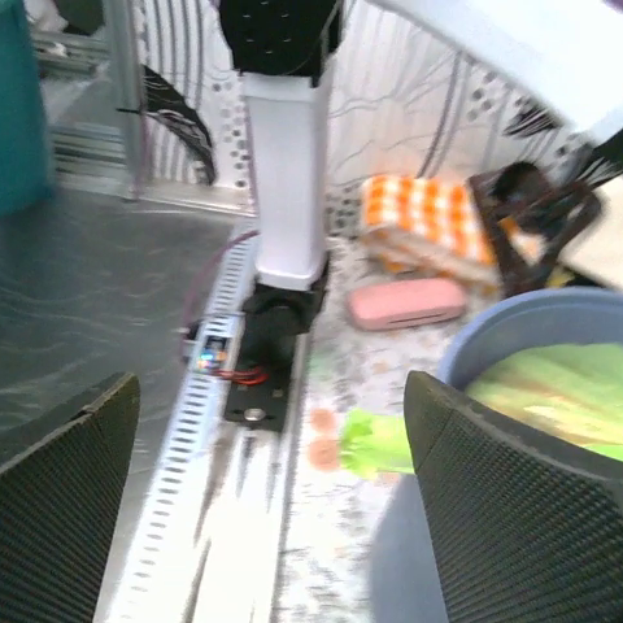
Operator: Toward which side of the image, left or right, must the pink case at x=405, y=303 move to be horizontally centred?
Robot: Left.
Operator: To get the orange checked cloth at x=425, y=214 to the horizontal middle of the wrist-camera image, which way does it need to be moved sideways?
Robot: Left.
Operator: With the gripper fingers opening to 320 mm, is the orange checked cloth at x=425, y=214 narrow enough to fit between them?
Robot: Yep.
